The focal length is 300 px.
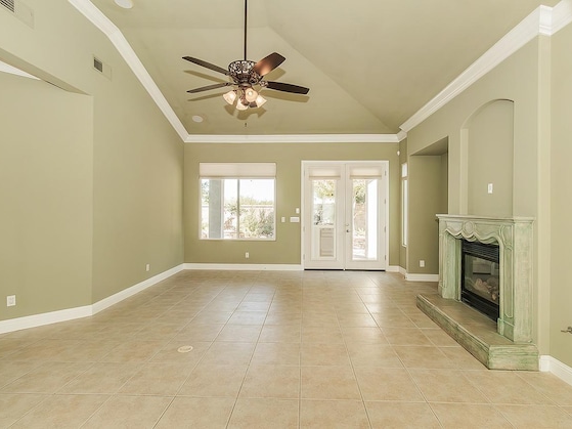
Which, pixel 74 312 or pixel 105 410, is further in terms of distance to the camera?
pixel 74 312

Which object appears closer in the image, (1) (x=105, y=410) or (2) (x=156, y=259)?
(1) (x=105, y=410)

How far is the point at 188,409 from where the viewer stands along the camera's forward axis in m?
2.11

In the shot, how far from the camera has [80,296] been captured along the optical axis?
3.97 m

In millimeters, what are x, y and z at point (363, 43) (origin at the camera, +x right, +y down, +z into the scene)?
(992, -2167, 3764)

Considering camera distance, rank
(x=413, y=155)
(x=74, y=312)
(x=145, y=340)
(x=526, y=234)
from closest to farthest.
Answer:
(x=526, y=234), (x=145, y=340), (x=74, y=312), (x=413, y=155)

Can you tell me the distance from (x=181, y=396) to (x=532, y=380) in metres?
2.79

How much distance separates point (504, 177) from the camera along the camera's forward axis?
3100 millimetres

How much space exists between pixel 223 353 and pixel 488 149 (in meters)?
3.64

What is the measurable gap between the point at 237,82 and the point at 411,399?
10.7 ft

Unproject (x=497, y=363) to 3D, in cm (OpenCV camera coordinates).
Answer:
(184, 130, 252)

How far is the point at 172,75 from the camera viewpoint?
528 centimetres

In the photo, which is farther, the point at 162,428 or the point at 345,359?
the point at 345,359

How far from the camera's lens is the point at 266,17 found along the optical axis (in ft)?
13.6

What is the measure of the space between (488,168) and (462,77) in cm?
120

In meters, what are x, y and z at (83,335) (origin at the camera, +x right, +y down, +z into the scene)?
(-2.22, 1.33, 3.40)

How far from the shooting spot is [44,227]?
149 inches

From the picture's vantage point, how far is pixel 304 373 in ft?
8.34

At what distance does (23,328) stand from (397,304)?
15.6ft

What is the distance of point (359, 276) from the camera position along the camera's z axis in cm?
622

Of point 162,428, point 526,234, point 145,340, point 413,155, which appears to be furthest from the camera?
point 413,155

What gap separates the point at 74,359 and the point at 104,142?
9.01 ft

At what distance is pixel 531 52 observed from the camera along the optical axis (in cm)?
257
